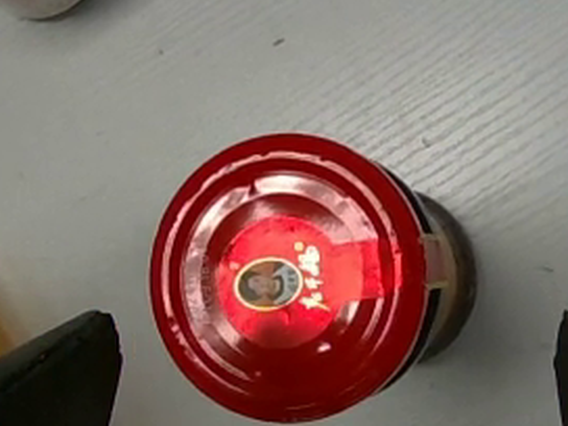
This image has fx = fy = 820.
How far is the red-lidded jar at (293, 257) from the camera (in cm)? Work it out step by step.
Physical span ~ 6.5 cm
Edge pixels: (224, 151), (379, 388)
Span in the image = sqrt((379 - 224)**2 + (388 - 151)**2) = 283 px
Depth = focal length * physical span / span in the image = 820 * 6.5 / 283 = 18.8 cm
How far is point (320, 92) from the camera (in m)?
0.33
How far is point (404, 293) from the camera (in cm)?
17.9
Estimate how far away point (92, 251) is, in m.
0.34
